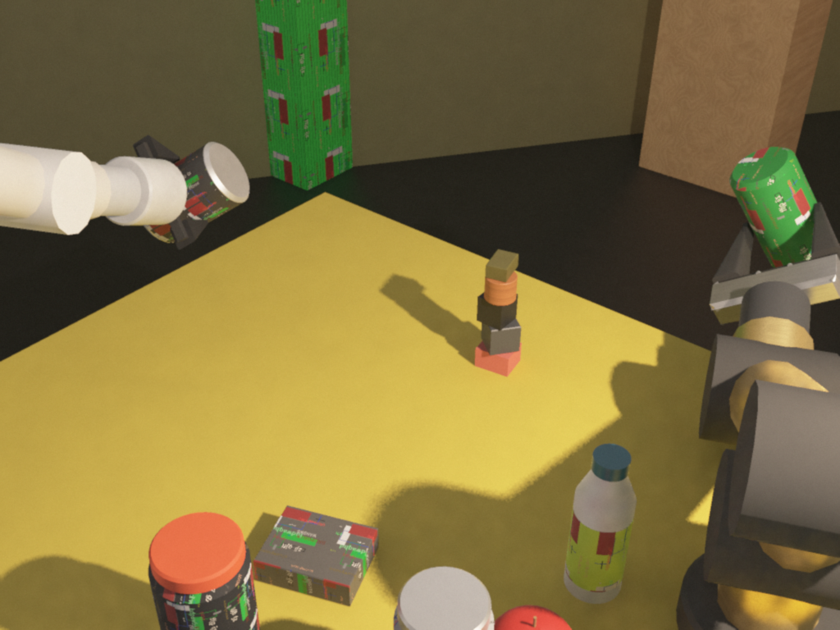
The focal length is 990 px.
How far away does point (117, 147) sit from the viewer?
305.9cm

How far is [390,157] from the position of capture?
3331 mm

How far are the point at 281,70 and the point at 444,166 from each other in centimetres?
64.6

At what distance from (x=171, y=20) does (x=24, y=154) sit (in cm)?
222.3

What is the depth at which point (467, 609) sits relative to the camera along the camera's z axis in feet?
2.19

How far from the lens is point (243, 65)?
302.1 centimetres

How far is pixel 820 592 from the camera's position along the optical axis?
0.71m

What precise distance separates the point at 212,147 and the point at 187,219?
3.38 inches

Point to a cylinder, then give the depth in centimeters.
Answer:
[500,290], 103.5 centimeters

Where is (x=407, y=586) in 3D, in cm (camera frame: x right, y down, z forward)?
(-0.9, 18.8, 68.5)

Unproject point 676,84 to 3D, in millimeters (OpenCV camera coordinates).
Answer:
(805, -725, 3098)

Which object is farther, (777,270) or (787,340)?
(777,270)

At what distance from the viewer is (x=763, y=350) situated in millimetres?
921

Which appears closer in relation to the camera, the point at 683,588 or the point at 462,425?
the point at 683,588

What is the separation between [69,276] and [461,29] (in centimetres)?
142.6

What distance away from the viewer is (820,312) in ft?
8.60

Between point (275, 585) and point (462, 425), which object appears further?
point (462, 425)

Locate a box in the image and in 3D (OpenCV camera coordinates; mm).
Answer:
(317,554), at (-88, 206, 847)

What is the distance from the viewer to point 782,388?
0.63m
